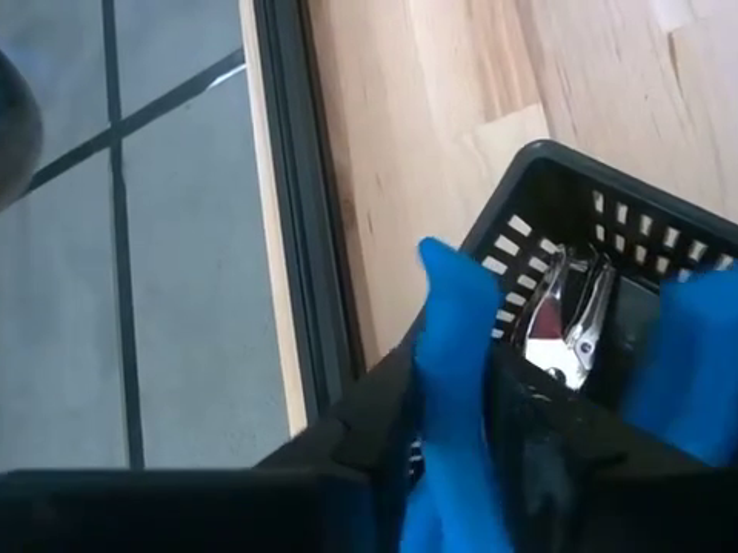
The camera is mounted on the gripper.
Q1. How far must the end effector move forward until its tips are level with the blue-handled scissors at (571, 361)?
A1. 5.1 centimetres in the pointing direction.

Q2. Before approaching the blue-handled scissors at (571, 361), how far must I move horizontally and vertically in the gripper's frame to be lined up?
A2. It's 4.6 centimetres right and 2.7 centimetres down in the gripper's frame.

